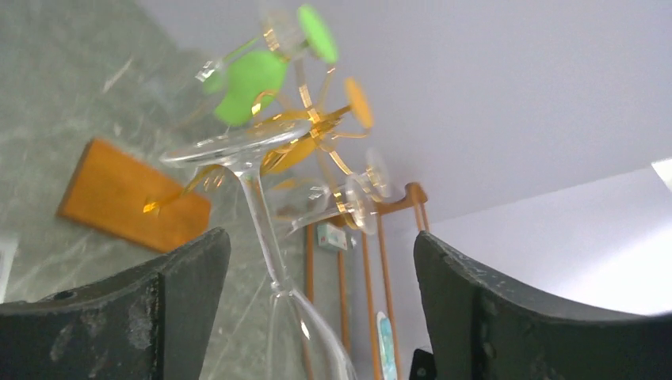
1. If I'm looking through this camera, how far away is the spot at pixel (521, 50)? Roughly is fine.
about 0.68m
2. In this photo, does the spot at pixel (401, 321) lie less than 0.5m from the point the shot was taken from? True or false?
false
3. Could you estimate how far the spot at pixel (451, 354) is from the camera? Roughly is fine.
about 0.10m
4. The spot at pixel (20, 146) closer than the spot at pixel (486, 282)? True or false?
false
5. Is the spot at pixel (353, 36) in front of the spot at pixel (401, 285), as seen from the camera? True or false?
true
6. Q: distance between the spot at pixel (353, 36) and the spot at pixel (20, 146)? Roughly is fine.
about 0.55m
